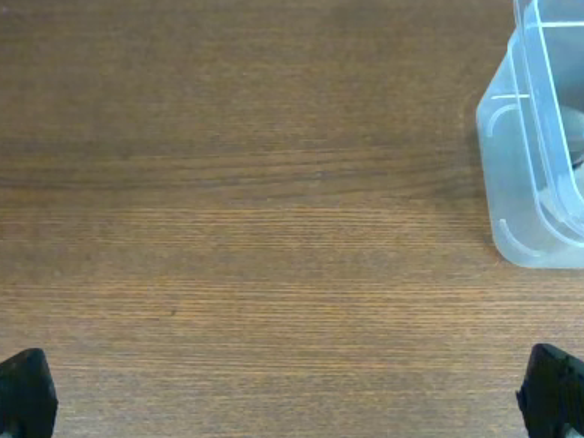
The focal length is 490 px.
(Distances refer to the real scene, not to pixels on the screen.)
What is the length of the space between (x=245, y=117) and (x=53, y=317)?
165mm

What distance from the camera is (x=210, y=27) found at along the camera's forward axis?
338 millimetres

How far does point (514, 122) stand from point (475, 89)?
68 millimetres

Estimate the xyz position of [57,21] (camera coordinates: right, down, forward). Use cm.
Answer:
(-16.8, -14.1, 34.2)

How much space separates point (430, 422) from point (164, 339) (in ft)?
0.490

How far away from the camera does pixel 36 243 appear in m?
0.291

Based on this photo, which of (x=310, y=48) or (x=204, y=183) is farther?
(x=310, y=48)

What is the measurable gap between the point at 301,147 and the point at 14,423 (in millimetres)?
244

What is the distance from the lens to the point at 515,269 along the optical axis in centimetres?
28.2

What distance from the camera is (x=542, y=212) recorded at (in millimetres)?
217

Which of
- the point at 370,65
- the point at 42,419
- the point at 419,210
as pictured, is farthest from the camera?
the point at 370,65

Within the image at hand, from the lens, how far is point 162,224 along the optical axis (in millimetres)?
294

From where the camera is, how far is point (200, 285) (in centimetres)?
28.2

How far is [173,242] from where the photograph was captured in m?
0.290

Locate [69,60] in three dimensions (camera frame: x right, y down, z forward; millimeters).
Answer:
(-153, -109, 332)

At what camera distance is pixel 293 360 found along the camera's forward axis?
0.269 metres

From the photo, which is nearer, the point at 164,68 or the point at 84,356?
the point at 84,356

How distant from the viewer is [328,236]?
11.42 inches

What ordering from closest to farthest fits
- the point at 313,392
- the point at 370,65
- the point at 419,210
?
the point at 313,392
the point at 419,210
the point at 370,65

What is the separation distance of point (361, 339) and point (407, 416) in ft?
0.149

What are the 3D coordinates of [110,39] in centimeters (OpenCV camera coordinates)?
(-12.7, -12.6, 33.6)

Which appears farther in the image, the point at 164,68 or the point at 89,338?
the point at 164,68

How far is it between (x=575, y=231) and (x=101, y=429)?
0.820 ft
